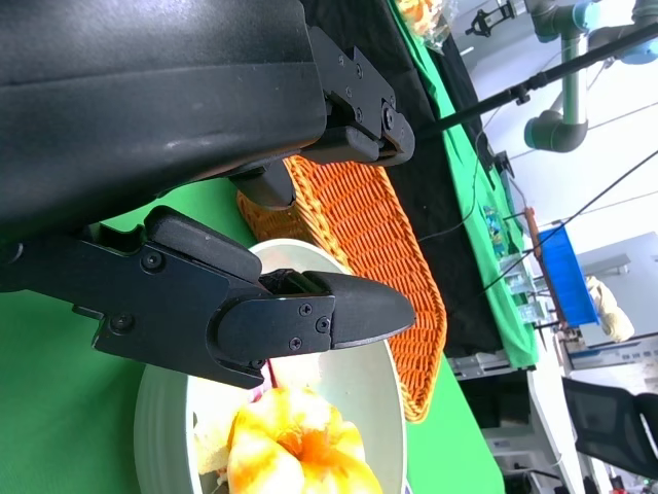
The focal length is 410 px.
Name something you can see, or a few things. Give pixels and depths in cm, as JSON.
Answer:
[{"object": "bowl", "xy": [370, 402], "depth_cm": 30.7}]

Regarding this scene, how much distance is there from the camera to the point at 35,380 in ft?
0.649

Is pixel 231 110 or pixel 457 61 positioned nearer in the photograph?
pixel 231 110

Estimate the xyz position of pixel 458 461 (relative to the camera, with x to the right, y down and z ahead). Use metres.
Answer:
(0.183, 0.319, 0.598)

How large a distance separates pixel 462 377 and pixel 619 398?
1.169 meters

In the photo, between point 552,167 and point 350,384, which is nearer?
point 350,384

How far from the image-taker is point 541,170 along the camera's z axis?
181.3 cm

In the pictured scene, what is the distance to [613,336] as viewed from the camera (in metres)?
1.030

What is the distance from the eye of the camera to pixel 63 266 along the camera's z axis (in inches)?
2.50

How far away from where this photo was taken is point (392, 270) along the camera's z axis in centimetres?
47.3

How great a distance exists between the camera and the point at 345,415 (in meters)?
0.307

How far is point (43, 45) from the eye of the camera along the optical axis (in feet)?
0.144

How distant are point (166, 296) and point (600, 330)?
4.347ft

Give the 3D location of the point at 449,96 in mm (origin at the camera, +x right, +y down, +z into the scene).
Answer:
(283, -377, 999)

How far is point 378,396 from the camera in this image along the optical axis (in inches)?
12.05

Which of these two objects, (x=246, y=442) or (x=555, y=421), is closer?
(x=246, y=442)

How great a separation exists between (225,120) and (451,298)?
1009 mm

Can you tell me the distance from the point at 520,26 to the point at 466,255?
0.887 meters
